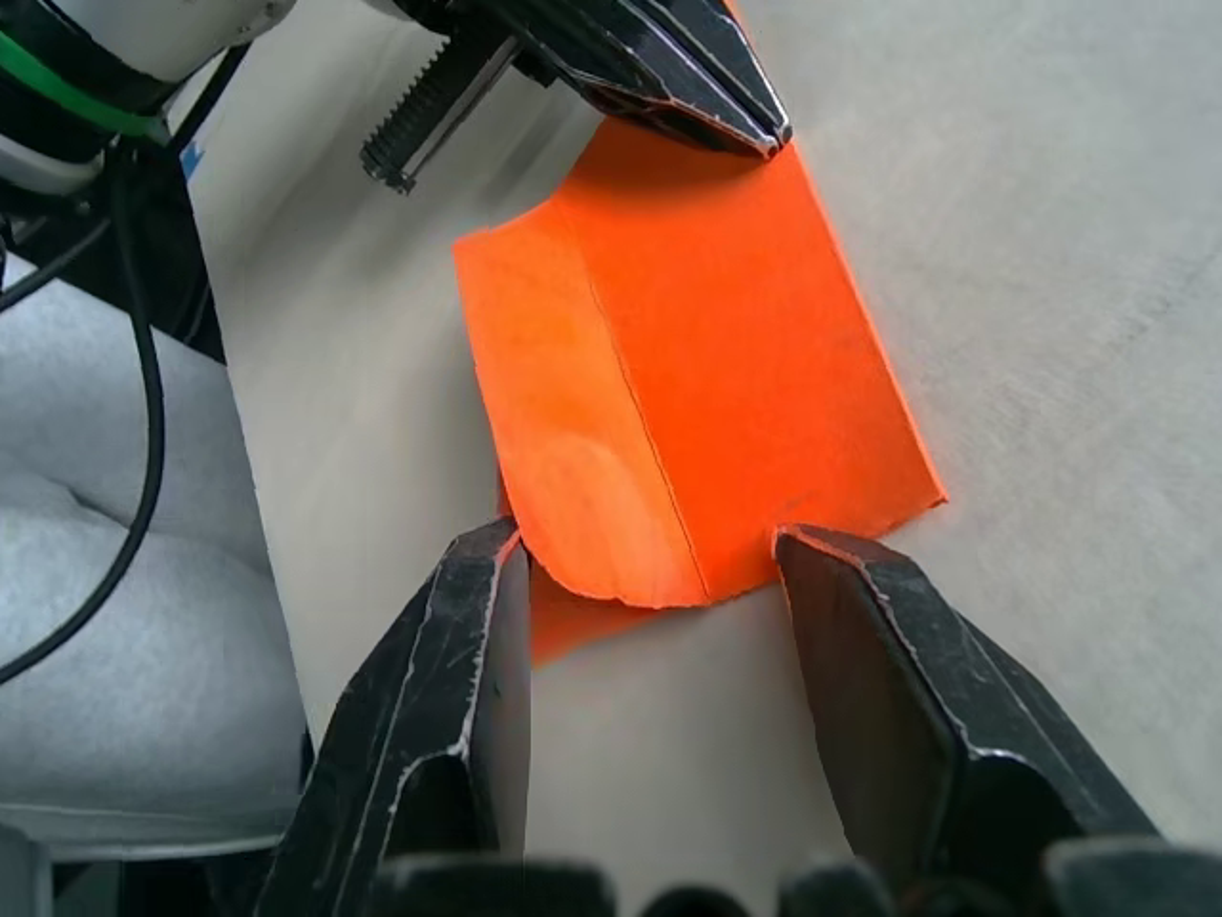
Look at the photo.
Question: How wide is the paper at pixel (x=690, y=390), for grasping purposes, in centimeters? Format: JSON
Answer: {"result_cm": 6}

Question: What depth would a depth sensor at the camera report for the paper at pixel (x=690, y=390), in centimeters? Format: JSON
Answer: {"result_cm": 12}

